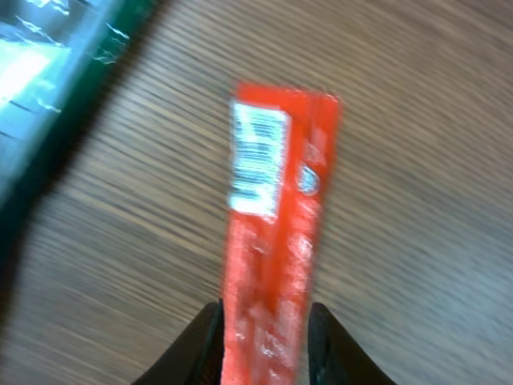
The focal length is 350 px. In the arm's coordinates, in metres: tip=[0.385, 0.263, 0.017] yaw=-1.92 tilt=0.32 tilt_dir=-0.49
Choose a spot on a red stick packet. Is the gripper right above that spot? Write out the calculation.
Red stick packet: at (284, 124)
Going straight down, the gripper lands at: (262, 288)
Gap right in the image ≈ 0.007 m
Gap up in the image ≈ 0.055 m
Image right, in the arm's axes = (cos(yaw), sin(yaw)) = (cos(-1.92), sin(-1.92)) = (-0.342, -0.940)
Image up, in the arm's axes = (-sin(yaw), cos(yaw)) = (0.940, -0.342)
Move = gap right × image right + gap up × image up = 0.007 × (-0.342, -0.940) + 0.055 × (0.940, -0.342) = (0.049, -0.025) m
Target = tip + move = (0.385, 0.263) + (0.049, -0.025) = (0.434, 0.238) m
Distance to move = √(0.049² + (-0.025)²) = 0.055 m
Lined up (within 0.02 m)? 0.055 ≥ 0.02, so no
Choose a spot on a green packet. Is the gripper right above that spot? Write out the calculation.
Green packet: at (24, 57)
Going straight down, the gripper lands at: (262, 288)
Gap right in the image ≈ -0.067 m
Gap up in the image ≈ 0.071 m
Image right, in the arm's axes = (cos(yaw), sin(yaw)) = (cos(-1.92), sin(-1.92)) = (-0.342, -0.940)
Image up, in the arm's axes = (-sin(yaw), cos(yaw)) = (0.940, -0.342)
Move = gap right × image right + gap up × image up = -0.067 × (-0.342, -0.940) + 0.071 × (0.940, -0.342) = (0.090, 0.039) m
Target = tip + move = (0.385, 0.263) + (0.090, 0.039) = (0.475, 0.302) m
Distance to move = √(0.090² + 0.039²) = 0.098 m
Lined up (within 0.02 m)? 0.098 ≥ 0.02, so no
